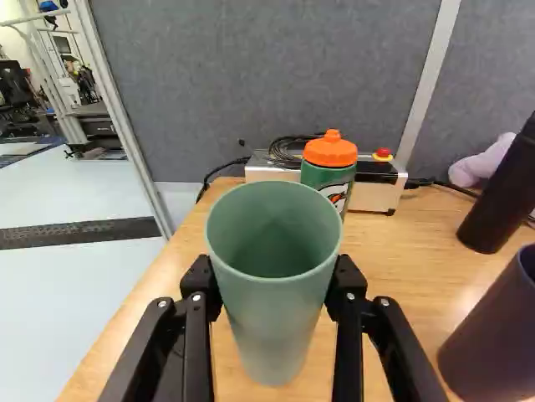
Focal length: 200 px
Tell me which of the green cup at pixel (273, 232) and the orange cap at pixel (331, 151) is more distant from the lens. orange cap
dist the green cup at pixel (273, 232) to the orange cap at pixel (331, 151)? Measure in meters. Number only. 0.135
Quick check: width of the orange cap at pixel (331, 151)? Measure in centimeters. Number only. 6.4
